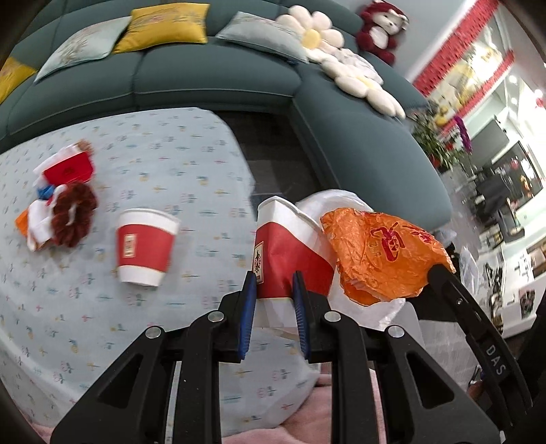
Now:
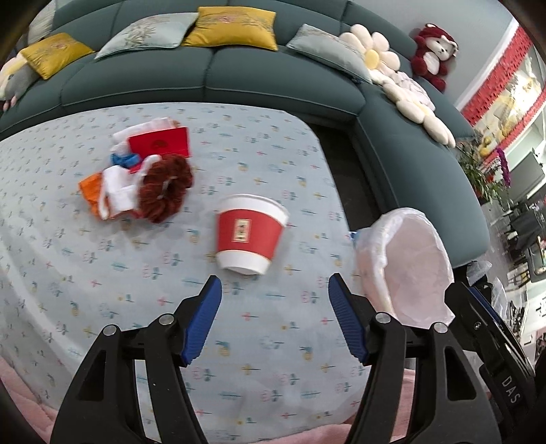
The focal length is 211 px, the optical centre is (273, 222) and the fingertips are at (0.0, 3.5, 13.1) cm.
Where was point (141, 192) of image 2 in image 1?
[53, 223]
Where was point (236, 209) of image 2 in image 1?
[126, 225]
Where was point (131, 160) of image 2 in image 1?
[48, 191]
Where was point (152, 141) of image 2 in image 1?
[62, 170]
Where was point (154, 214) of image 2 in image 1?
[66, 240]
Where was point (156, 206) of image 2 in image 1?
[65, 233]
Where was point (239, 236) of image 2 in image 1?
[128, 252]
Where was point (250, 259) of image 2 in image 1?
[139, 272]
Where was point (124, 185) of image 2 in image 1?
[43, 218]
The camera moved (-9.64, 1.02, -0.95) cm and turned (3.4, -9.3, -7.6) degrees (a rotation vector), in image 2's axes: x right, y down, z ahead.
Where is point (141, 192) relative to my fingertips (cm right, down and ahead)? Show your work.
In image 1: (53, 223)
Lens distortion: too large to triangulate
Estimated depth ≈ 20.3 cm
Right of the camera ≈ -15.0 cm
Down from the camera ≈ -3.3 cm
From the fingertips = (right, down, depth) − fingertips = (-15.0, -3.3, 20.3) − (0.0, 3.5, 13.1) = (-15.0, -6.8, 7.2) cm
Between the fingers? no
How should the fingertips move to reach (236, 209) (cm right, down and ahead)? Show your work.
In image 1: (126, 225)
Lens distortion: too large to triangulate
Estimated depth ≈ 23.9 cm
Right of the camera = (x − centre x) × depth ÷ focal length = (236 − 273) × 23.9 ÷ 211 = -4.2 cm
Down from the camera = (y − centre y) × depth ÷ focal length = (209 − 222) × 23.9 ÷ 211 = -1.5 cm
From the fingertips = (right, down, depth) − fingertips = (-4.2, -1.5, 23.9) − (0.0, 3.5, 13.1) = (-4.2, -5.0, 10.8) cm
Between the fingers? no
